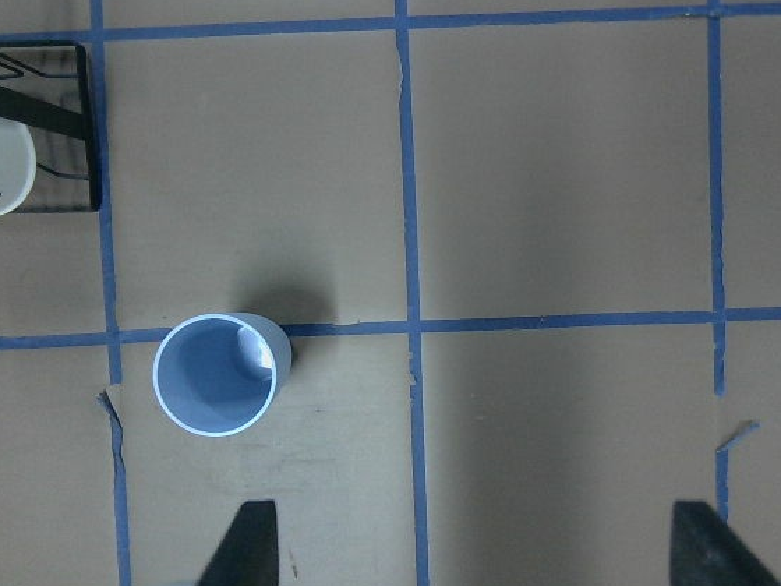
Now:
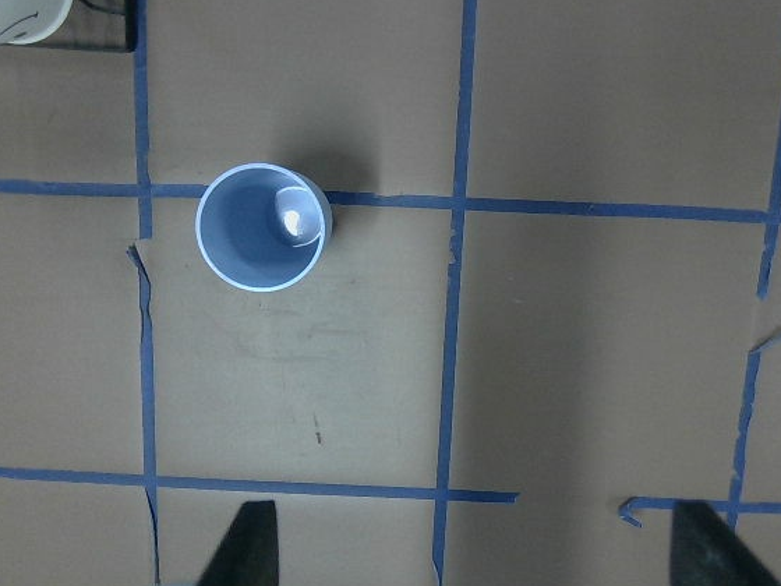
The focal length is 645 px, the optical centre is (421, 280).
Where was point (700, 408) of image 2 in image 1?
hidden
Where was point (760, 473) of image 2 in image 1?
hidden
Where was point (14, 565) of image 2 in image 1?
out of view
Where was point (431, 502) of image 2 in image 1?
out of view
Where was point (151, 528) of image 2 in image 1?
out of view
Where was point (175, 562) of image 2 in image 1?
out of view
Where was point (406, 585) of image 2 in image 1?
out of view
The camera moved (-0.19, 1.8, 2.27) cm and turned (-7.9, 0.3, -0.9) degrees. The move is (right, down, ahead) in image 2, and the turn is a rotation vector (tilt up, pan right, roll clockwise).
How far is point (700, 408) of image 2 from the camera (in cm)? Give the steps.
Same point in image 1: hidden, so can't triangulate
Estimated depth ~ 52.0 cm
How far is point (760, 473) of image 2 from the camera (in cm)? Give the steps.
Same point in image 1: hidden, so can't triangulate
Estimated depth ~ 52.9 cm
